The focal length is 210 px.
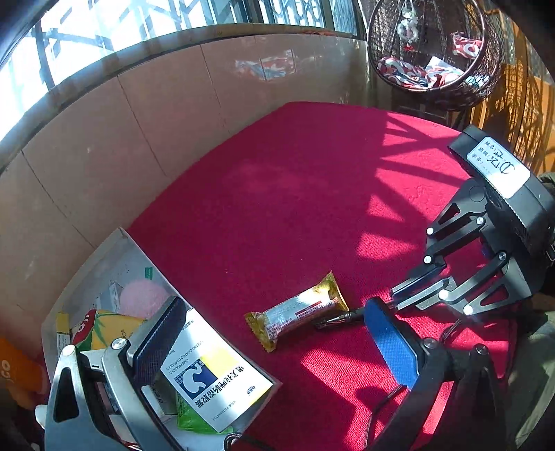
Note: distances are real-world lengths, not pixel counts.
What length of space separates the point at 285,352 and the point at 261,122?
0.511m

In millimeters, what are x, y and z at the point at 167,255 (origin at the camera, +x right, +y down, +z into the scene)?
(-146, 27, 264)

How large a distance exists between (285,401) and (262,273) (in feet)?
0.427

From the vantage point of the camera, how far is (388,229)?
22.6 cm

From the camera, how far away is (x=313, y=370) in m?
0.151

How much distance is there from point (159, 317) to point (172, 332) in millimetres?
11

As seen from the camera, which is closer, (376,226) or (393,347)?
(393,347)

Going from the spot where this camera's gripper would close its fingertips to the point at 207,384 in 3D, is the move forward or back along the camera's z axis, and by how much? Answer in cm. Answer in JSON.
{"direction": "back", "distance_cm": 2.5}

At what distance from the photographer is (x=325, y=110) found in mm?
482

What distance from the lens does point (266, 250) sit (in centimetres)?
24.1

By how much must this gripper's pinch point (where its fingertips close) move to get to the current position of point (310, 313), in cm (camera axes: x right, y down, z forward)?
(3.0, 2.9, 3.4)

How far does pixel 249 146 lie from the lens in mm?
411

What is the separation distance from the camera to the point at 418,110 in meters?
1.416

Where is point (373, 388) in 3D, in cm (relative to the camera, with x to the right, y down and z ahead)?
(8.2, 12.7, 12.9)

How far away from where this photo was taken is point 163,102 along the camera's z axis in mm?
298

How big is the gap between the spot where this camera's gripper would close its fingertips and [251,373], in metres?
0.058

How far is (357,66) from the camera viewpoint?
3.652 ft

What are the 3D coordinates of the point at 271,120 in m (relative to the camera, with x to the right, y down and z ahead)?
(-0.009, -0.291, 0.488)

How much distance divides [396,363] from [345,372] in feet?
0.327

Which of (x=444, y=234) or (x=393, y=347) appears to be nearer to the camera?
(x=393, y=347)

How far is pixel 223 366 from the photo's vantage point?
0.117m

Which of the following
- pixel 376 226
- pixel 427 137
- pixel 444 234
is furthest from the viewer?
pixel 427 137

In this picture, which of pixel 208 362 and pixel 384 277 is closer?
pixel 208 362

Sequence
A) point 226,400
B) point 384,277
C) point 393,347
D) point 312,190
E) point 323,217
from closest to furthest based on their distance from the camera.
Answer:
point 393,347 → point 226,400 → point 384,277 → point 323,217 → point 312,190

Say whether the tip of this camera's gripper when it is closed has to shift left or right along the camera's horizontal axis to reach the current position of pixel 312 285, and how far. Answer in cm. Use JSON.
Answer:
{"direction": "right", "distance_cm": 3.7}

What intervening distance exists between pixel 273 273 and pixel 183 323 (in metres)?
0.130

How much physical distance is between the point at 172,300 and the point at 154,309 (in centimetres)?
10.1
